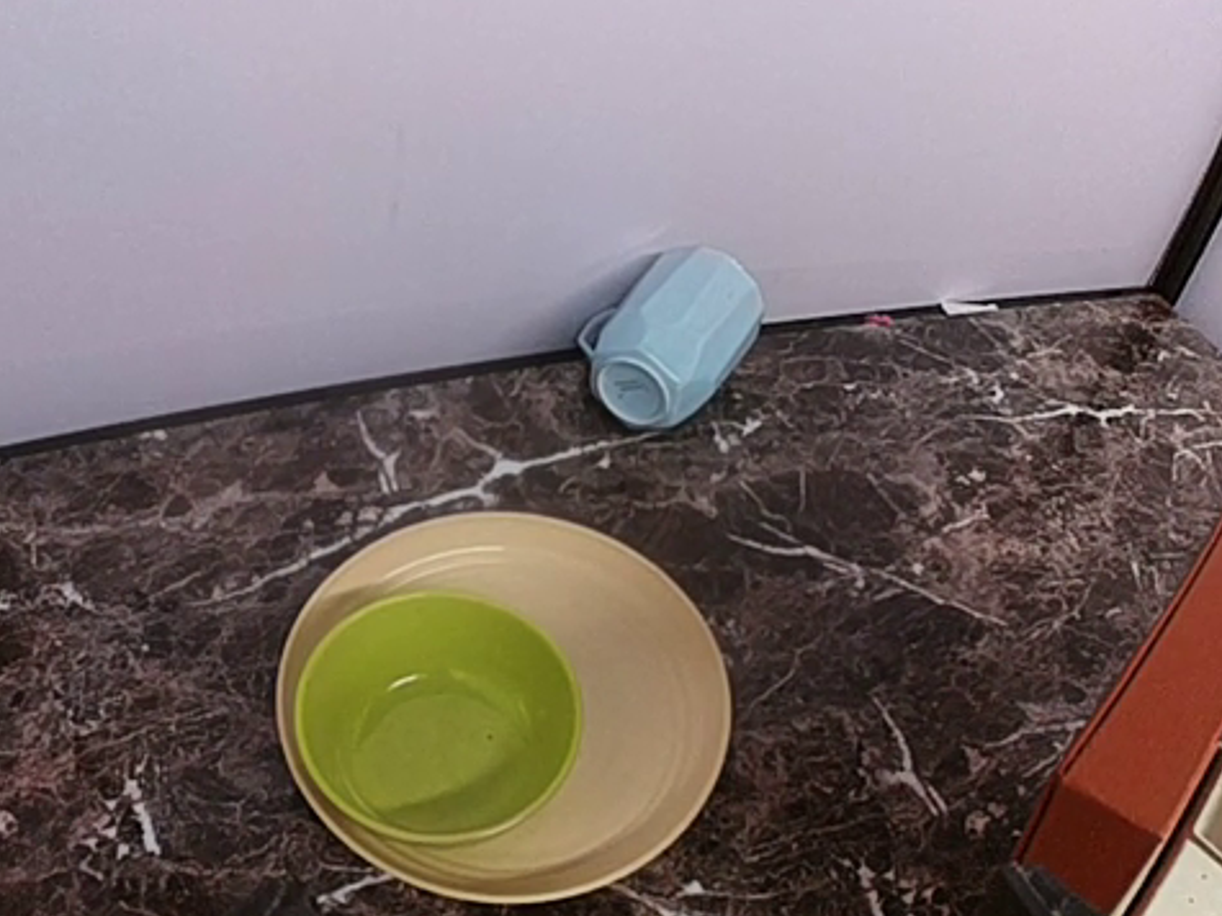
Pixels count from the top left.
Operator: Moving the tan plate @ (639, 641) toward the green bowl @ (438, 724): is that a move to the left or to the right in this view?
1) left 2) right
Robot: 1
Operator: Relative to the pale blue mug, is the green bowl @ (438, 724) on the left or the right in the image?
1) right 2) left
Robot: 2
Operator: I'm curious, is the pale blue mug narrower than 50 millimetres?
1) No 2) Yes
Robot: 1
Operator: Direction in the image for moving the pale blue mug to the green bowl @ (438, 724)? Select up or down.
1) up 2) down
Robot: 2
